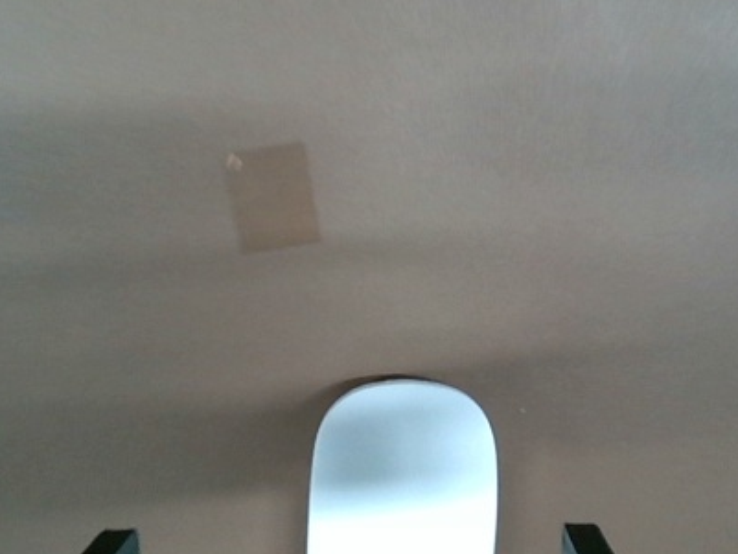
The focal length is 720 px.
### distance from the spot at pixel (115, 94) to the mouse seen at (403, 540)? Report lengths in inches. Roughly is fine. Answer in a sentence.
Measured point to point, the spot at pixel (115, 94) and the mouse seen at (403, 540) are 6 in apart.

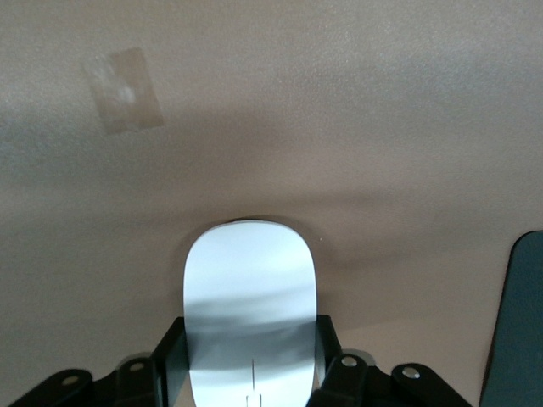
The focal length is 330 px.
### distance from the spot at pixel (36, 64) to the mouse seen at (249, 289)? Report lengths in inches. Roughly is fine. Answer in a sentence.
Measured point to point, the spot at pixel (36, 64) and the mouse seen at (249, 289) are 5 in apart.

